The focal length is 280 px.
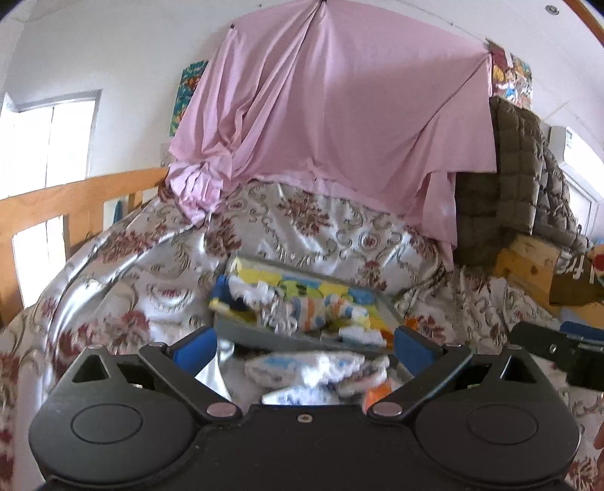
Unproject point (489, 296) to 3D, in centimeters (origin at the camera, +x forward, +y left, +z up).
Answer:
(62.1, -47.7, -9.0)

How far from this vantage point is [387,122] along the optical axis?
1047 mm

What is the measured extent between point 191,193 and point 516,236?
1.04m

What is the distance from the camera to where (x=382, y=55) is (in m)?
0.99

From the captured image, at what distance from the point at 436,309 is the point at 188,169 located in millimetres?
828

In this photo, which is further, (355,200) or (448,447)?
(355,200)

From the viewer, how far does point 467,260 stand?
85.1cm

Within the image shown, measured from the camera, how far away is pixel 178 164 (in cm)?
84.7

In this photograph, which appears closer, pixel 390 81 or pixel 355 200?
pixel 355 200

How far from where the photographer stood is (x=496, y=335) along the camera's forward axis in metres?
0.50

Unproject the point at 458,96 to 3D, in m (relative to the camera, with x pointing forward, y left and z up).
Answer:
(0.946, -0.664, 0.717)

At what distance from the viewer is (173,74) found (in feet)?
3.24

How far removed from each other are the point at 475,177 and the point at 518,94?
0.93m

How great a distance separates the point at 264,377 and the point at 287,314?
0.09 m

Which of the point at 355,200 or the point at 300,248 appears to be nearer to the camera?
the point at 300,248

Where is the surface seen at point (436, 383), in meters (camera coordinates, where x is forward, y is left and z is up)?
(0.070, -0.038, -0.035)

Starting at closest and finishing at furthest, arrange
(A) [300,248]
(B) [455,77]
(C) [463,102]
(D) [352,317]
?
(D) [352,317], (A) [300,248], (C) [463,102], (B) [455,77]

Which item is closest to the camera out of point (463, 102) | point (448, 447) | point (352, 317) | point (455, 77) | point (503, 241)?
point (448, 447)

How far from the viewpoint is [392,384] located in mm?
347

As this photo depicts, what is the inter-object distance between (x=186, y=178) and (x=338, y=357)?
2.238 feet

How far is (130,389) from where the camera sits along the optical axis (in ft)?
0.20

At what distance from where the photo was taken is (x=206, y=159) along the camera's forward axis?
3.175ft

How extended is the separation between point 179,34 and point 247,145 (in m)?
0.75
